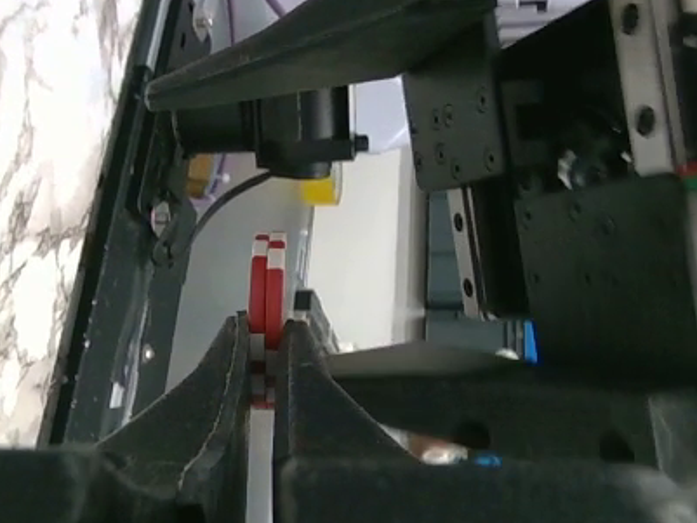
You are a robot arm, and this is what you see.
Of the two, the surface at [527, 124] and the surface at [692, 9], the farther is the surface at [527, 124].
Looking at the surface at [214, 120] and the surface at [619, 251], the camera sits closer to the surface at [619, 251].
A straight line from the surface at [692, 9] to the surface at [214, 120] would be 393 millimeters long.
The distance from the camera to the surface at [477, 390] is 149 millimeters.
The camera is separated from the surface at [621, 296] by 141 millimeters.
